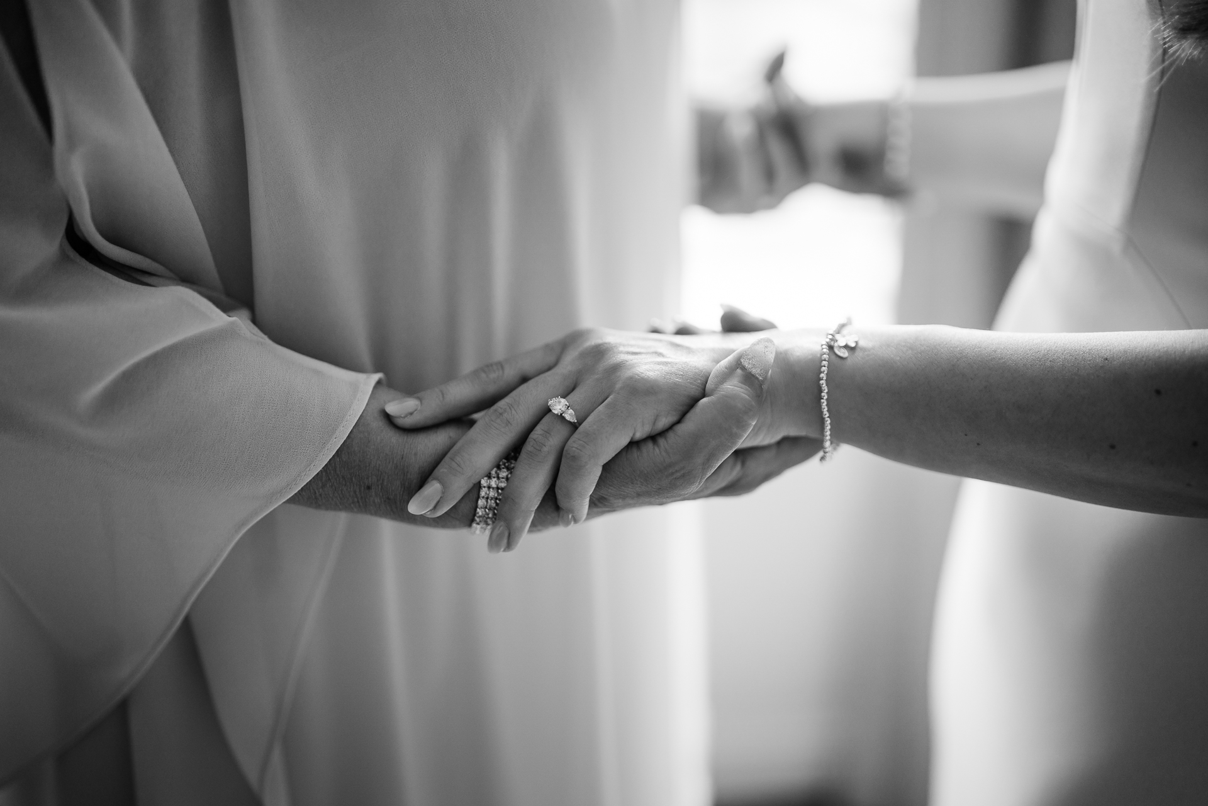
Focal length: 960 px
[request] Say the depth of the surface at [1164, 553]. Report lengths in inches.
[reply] 15 inches.
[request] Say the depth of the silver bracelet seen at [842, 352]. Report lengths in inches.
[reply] 16 inches.
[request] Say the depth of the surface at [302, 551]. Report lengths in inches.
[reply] 16 inches.
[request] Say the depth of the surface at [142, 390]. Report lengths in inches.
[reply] 14 inches.
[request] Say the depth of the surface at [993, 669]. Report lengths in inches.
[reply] 18 inches.
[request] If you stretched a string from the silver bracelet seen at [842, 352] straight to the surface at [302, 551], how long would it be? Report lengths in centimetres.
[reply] 25 centimetres.
